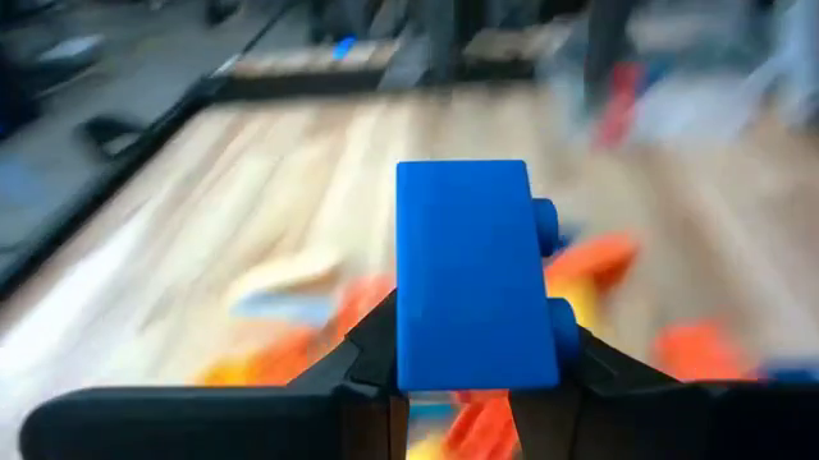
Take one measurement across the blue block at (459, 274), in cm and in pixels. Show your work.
Real span ≈ 2.2 cm
Edge pixels: (398, 276), (541, 273)
Apparent span = √((541 − 398)² + (276 − 273)²) = 143 px
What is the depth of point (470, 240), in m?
0.066
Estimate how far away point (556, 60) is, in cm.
53.2
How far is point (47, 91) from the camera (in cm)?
313.3
